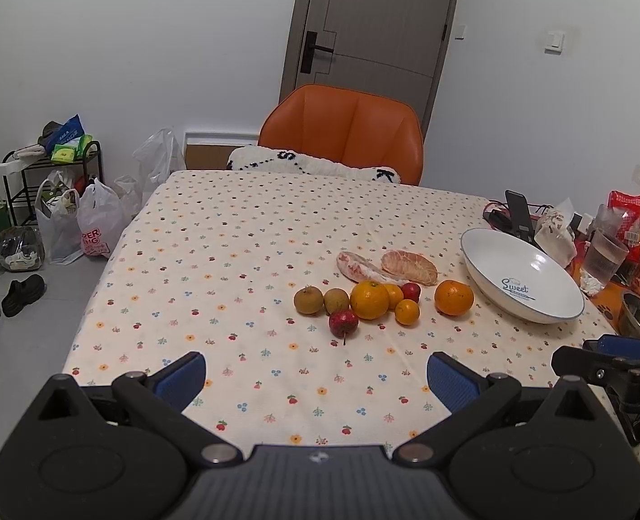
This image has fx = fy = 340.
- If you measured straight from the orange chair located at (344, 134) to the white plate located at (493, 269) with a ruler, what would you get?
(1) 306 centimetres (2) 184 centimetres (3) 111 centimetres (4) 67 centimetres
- 4
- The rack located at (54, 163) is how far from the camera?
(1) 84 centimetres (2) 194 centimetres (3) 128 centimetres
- 3
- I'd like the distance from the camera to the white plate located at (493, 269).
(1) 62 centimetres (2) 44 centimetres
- 2
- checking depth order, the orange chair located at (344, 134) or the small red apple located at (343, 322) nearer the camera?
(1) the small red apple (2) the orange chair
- 1
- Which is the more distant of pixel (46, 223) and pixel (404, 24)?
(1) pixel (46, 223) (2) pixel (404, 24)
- 2
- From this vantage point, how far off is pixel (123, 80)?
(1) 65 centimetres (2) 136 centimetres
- 2
